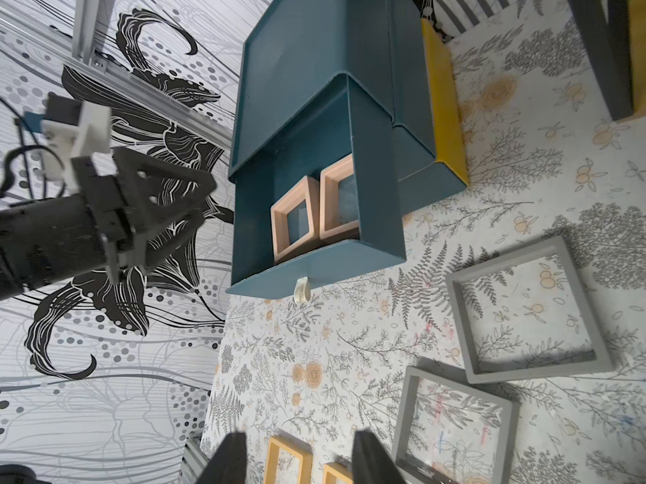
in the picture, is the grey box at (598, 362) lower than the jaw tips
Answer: no
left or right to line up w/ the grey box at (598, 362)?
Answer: right
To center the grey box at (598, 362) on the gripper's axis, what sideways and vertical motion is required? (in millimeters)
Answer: right by 231 millimeters, down by 81 millimeters
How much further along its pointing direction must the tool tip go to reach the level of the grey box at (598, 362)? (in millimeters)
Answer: 127 millimeters
